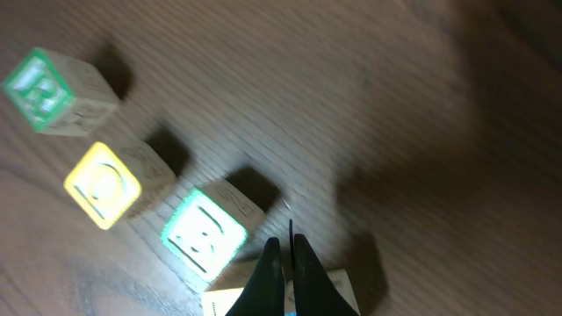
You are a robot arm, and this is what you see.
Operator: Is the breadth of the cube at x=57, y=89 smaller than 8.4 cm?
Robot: Yep.
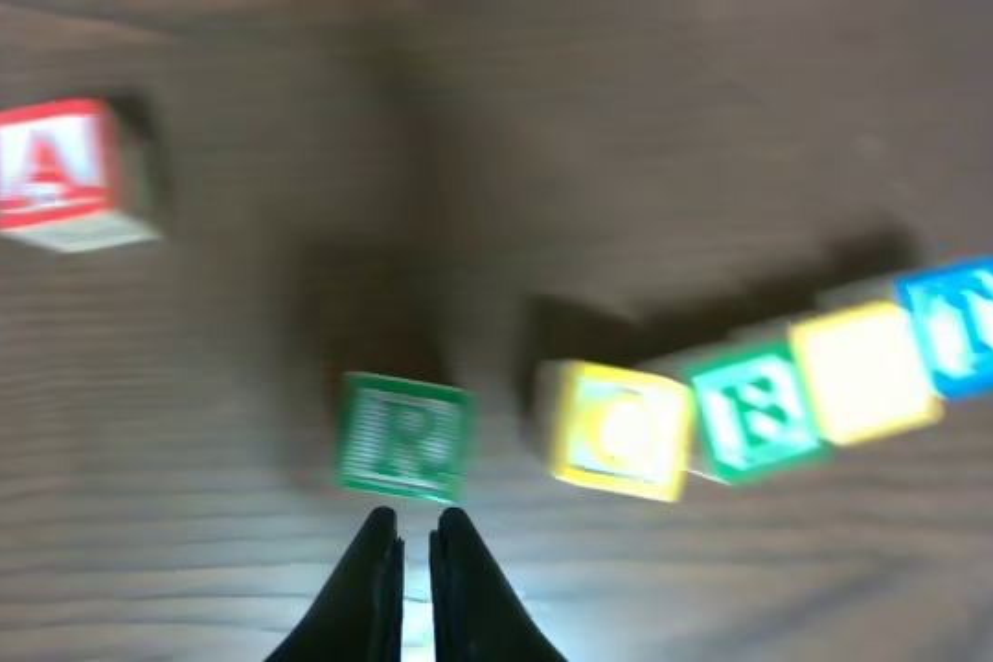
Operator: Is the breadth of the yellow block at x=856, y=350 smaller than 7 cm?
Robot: Yep.
